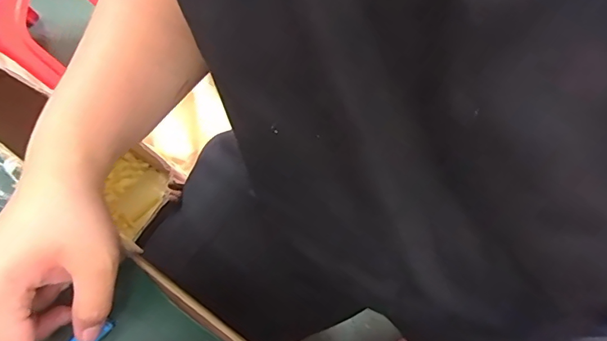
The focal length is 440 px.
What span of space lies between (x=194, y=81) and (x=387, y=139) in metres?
0.24

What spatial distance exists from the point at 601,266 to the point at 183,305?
0.902 ft

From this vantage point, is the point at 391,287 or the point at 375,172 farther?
the point at 391,287

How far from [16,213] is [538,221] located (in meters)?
0.31

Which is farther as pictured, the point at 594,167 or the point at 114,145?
the point at 114,145

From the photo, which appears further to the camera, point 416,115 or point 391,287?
point 391,287

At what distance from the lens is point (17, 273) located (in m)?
0.27

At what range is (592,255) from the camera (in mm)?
196

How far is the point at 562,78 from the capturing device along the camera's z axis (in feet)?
0.53

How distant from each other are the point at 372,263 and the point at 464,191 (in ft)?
0.48

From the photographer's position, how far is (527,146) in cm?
18.4

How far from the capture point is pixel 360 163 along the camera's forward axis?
261mm

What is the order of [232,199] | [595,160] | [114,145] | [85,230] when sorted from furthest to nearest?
[232,199] > [114,145] > [85,230] > [595,160]

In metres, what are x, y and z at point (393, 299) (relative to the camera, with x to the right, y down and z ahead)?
(0.082, 0.117, 0.392)

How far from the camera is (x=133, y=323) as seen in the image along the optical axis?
331 mm

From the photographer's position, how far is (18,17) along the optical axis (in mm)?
798

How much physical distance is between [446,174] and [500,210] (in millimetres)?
31

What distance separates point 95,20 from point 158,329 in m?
0.25

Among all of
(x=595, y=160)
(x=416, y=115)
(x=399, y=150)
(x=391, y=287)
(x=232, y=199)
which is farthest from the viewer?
(x=232, y=199)

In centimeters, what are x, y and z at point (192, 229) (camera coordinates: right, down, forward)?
(-12.4, 6.7, 49.7)

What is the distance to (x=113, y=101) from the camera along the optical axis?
1.102 feet

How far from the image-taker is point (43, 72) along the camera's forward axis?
856mm

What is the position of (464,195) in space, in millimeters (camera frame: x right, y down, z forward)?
(83, 13, 225)
